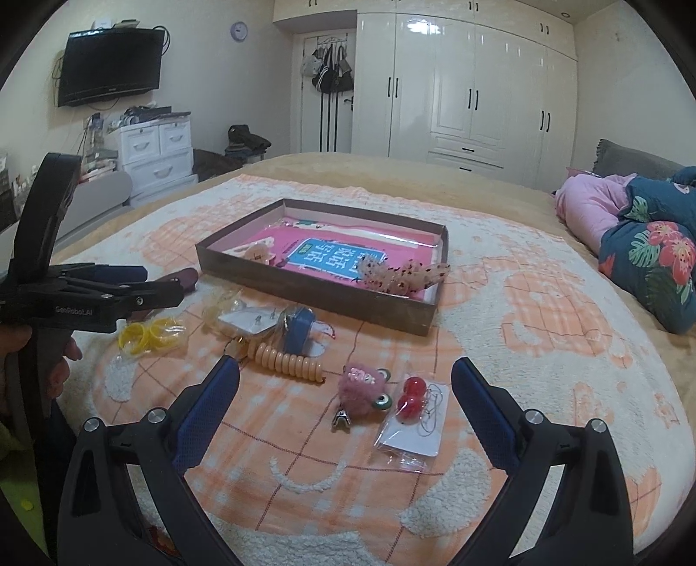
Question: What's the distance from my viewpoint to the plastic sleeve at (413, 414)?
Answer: About 0.158 m.

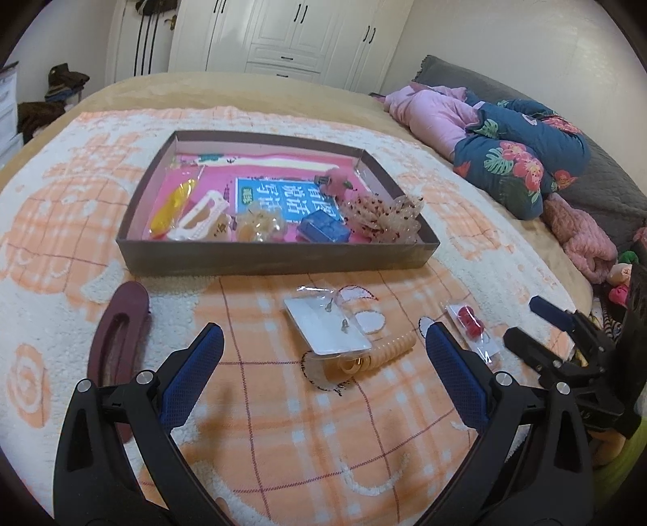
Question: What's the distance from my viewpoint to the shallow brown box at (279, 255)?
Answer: About 0.189 m.

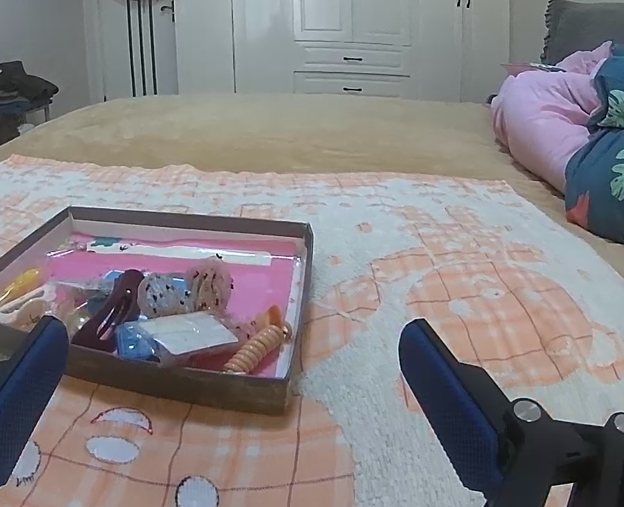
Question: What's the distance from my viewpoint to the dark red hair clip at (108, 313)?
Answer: About 0.301 m.

